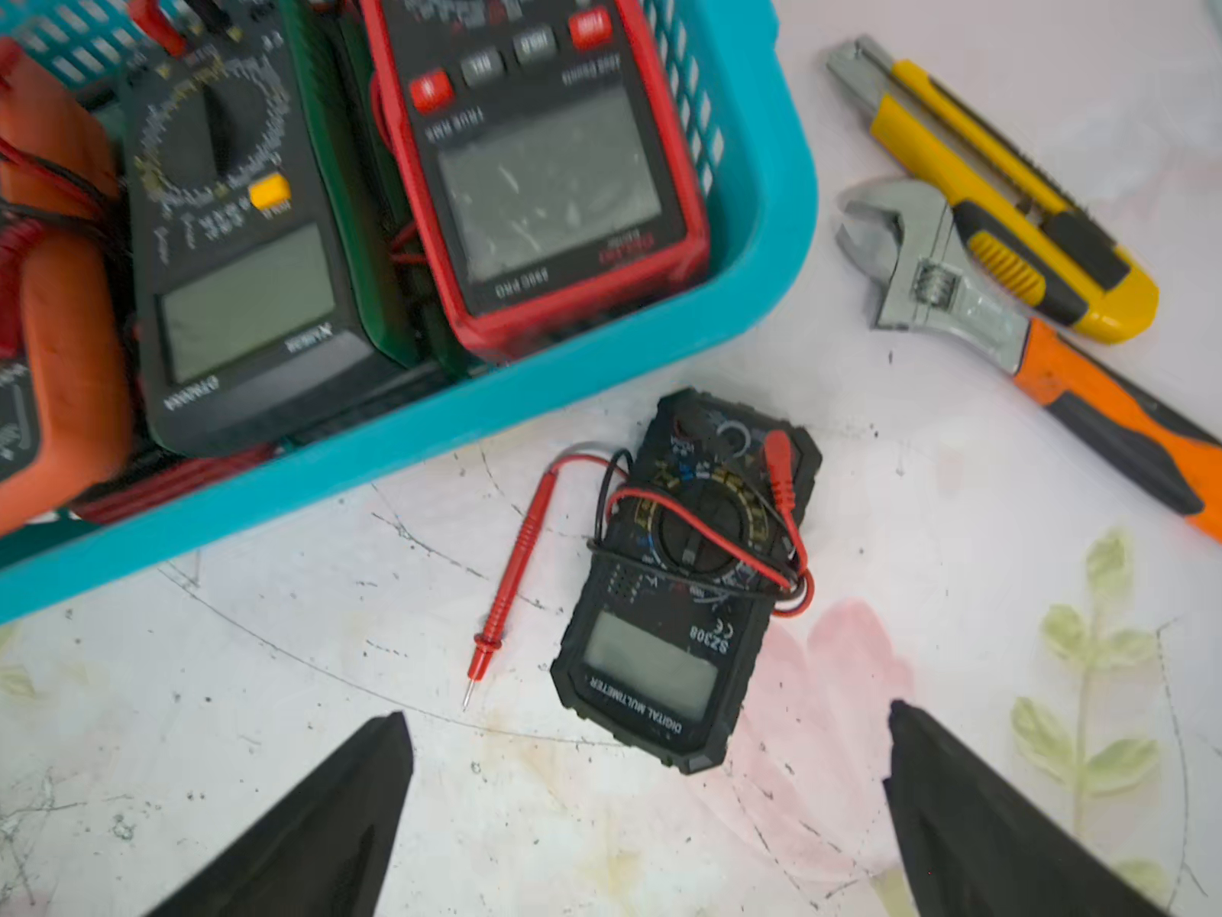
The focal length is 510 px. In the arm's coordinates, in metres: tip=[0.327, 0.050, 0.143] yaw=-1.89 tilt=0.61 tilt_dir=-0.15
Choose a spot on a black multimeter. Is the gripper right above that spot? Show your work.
Black multimeter: at (658, 647)
Where the gripper would land: (671, 643)
Gap right in the image ≈ -0.004 m
Gap up in the image ≈ -0.001 m
Image right, in the arm's axes = (cos(yaw), sin(yaw)) = (cos(-1.89), sin(-1.89)) = (-0.314, -0.949)
Image up, in the arm's axes = (-sin(yaw), cos(yaw)) = (0.949, -0.314)
Move = gap right · image right + gap up · image up = -0.004 · (-0.314, -0.949) + (-0.001) · (0.949, -0.314) = (0.000, 0.004) m
New position = tip + move = (0.327, 0.050) + (0.000, 0.004) = (0.327, 0.054) m
Length of the move = √(0.000² + 0.004²) = 0.004 m
Lined up (within 0.02 m)? 0.004 < 0.02, so yes
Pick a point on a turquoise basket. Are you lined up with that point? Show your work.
Turquoise basket: at (725, 36)
Where the gripper would land: (671, 643)
Gap right in the image ≈ 0.019 m
Gap up in the image ≈ 0.150 m
Image right, in the arm's axes = (cos(yaw), sin(yaw)) = (cos(-1.89), sin(-1.89)) = (-0.314, -0.949)
Image up, in the arm's axes = (-sin(yaw), cos(yaw)) = (0.949, -0.314)
Move = gap right · image right + gap up · image up = 0.019 · (-0.314, -0.949) + 0.150 · (0.949, -0.314) = (0.136, -0.065) m
New position = tip + move = (0.327, 0.050) + (0.136, -0.065) = (0.463, -0.015) m
Length of the move = √(0.136² + (-0.065)²) = 0.151 m
Lined up (within 0.02 m)? 0.151 ≥ 0.02, so no
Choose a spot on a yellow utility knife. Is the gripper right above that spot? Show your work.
Yellow utility knife: at (1036, 240)
Where the gripper would land: (671, 643)
Gap right in the image ≈ 0.141 m
Gap up in the image ≈ 0.140 m
Image right, in the arm's axes = (cos(yaw), sin(yaw)) = (cos(-1.89), sin(-1.89)) = (-0.314, -0.949)
Image up, in the arm's axes = (-sin(yaw), cos(yaw)) = (0.949, -0.314)
Move = gap right · image right + gap up · image up = 0.141 · (-0.314, -0.949) + 0.140 · (0.949, -0.314) = (0.089, -0.178) m
New position = tip + move = (0.327, 0.050) + (0.089, -0.178) = (0.416, -0.128) m
Length of the move = √(0.089² + (-0.178)²) = 0.199 m
Lined up (within 0.02 m)? 0.199 ≥ 0.02, so no
